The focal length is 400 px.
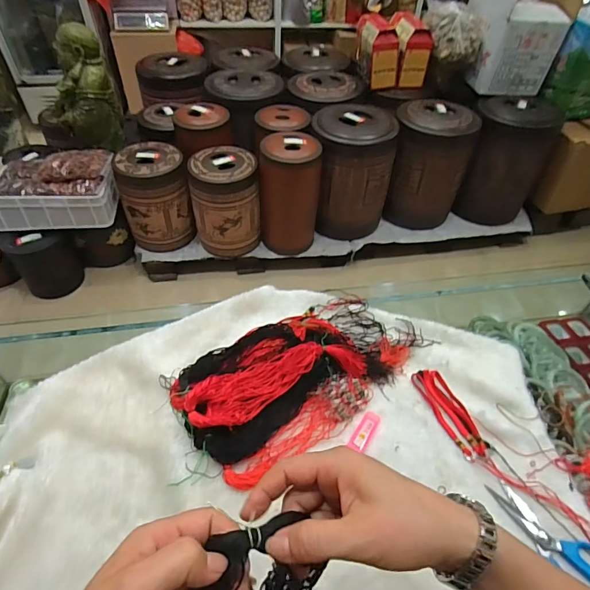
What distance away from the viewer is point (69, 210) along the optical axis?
1.662m

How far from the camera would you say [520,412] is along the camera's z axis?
0.592m

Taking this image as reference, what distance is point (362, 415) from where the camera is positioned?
0.579 m

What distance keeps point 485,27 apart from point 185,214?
60.85 inches

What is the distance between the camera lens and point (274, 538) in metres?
0.241

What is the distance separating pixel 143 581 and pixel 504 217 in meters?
2.373

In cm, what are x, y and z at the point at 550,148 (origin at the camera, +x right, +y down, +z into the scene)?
(114.0, -65.1, 180.1)

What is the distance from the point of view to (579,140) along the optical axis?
5.730 ft

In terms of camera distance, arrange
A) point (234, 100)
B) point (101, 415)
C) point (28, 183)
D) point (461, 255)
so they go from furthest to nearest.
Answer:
point (461, 255)
point (234, 100)
point (28, 183)
point (101, 415)

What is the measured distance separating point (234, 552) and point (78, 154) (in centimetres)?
182.0

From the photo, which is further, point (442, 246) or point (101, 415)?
point (442, 246)

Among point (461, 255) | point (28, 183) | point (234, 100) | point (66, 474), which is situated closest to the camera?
point (66, 474)

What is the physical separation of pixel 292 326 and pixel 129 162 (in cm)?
136.8

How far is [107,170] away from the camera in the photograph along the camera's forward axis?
1.680 m

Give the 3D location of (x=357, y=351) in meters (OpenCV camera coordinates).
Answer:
(0.098, 0.088, 0.632)

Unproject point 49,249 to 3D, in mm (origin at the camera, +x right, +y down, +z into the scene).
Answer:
(-1093, -203, 1799)

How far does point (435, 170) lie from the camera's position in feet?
6.070

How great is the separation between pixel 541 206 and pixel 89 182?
2.155 metres

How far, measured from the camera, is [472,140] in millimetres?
1785

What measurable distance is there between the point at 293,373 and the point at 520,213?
207.0 cm

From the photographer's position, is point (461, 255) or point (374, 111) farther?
point (461, 255)

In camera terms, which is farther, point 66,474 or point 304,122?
point 304,122

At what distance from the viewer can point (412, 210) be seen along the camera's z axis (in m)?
2.007
